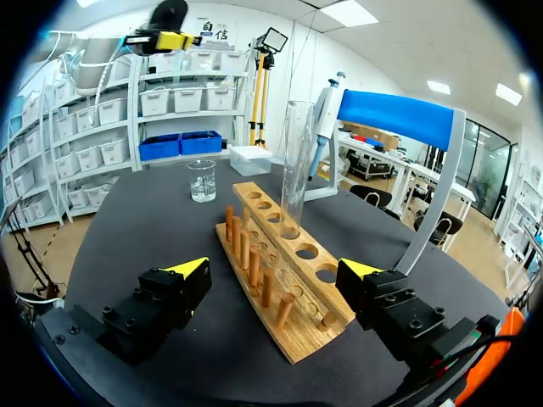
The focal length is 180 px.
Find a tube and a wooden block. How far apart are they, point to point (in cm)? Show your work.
Tube: at (300, 137), depth ≈ 13.4 cm
Wooden block: at (314, 264), depth ≈ 14.2 cm
Offset across the image ≈ 10.5 cm
Depth offset = 14.2 − 13.4 = 0.8 cm
Distance = √(offset across the image² + depth offset²) = √(10.5² + 0.8²) = 10.5 cm
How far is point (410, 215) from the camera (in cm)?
201.9
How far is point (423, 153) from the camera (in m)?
3.96
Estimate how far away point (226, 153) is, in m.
1.77
